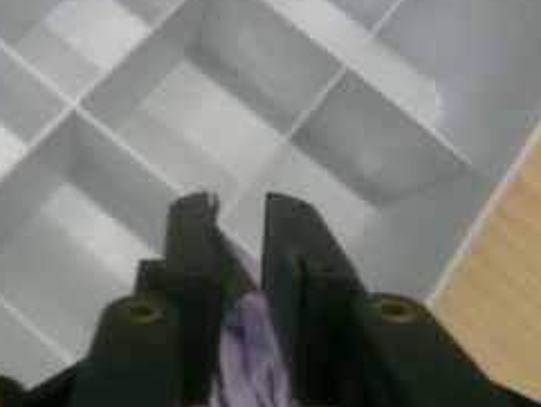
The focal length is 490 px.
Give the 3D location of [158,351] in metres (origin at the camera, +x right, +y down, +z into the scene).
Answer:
(-0.015, 0.019, 0.062)

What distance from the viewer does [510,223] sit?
0.26 metres

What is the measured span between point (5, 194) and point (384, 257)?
0.491 ft

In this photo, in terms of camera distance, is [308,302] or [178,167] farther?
[178,167]

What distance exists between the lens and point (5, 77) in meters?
0.18

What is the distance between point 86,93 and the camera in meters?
0.15

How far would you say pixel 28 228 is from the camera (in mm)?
187

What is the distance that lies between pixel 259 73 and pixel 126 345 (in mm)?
171

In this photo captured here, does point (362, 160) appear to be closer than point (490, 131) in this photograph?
No

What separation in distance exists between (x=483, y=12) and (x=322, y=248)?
0.18 metres

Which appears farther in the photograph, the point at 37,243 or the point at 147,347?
the point at 37,243

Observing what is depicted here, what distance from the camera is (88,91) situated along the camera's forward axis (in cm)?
15.5

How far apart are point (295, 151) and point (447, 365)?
169 mm

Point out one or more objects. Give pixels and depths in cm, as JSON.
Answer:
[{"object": "lilac cloth", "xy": [245, 378], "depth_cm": 14.7}]

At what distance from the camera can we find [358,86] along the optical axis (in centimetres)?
18.6

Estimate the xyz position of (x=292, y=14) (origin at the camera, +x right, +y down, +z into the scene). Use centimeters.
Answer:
(1.0, -9.3, 24.5)

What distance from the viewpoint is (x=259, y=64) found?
21.1cm

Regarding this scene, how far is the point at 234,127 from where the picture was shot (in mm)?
222
